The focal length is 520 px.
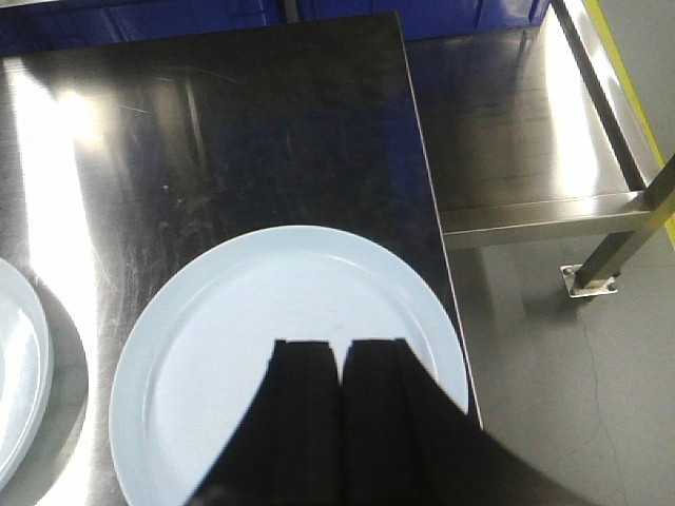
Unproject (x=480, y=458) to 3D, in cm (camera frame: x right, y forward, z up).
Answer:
(2.0, 7.4, -3.2)

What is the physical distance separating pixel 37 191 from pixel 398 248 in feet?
0.84

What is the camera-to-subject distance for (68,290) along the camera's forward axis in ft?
1.09

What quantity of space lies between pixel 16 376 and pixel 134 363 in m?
0.07

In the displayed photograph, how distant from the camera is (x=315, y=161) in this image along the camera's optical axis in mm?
370

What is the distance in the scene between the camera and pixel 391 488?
7.3 centimetres

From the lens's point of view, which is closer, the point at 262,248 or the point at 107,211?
the point at 262,248

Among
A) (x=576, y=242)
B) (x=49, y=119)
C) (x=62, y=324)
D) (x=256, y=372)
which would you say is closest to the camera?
(x=256, y=372)

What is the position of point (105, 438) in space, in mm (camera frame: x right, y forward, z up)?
(-124, 283, -110)

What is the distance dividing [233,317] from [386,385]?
0.23 m

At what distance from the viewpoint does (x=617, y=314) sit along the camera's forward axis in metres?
1.05

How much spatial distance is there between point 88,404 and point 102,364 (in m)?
0.02

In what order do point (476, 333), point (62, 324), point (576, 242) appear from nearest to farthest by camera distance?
point (62, 324) < point (476, 333) < point (576, 242)

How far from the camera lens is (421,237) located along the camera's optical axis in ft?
1.09

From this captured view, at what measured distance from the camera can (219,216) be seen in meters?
0.35

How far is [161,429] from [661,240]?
3.770 ft

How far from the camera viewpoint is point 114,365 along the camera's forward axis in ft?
1.00

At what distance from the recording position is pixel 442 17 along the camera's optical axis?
0.93m

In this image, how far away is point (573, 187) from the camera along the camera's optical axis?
81.1 centimetres

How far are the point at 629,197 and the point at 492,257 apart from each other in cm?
38.4

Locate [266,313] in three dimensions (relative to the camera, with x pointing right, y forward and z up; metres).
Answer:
(-0.042, 0.312, -0.048)

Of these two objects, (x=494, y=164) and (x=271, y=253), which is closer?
(x=271, y=253)

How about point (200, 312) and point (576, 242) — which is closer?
point (200, 312)
